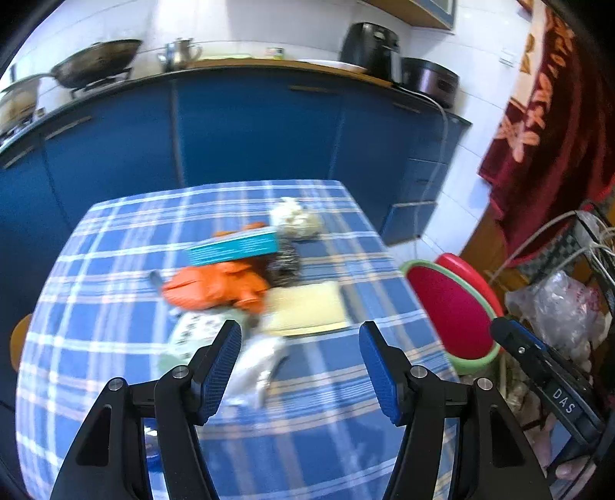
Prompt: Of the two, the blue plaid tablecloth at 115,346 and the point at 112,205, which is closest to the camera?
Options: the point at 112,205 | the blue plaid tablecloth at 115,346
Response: the blue plaid tablecloth at 115,346

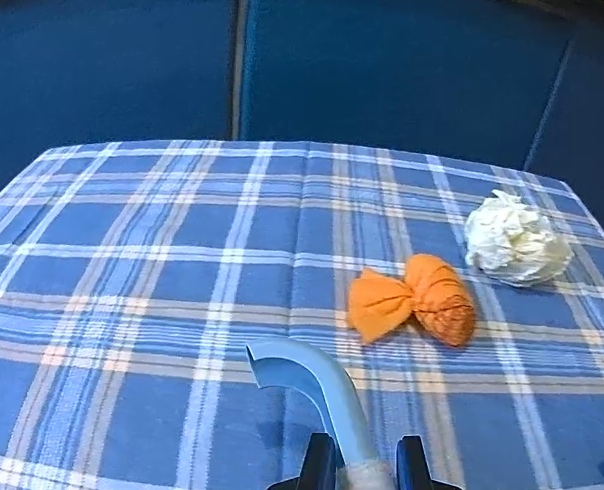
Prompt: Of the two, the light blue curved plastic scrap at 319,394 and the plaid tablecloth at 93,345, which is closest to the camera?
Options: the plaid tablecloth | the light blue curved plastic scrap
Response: the light blue curved plastic scrap

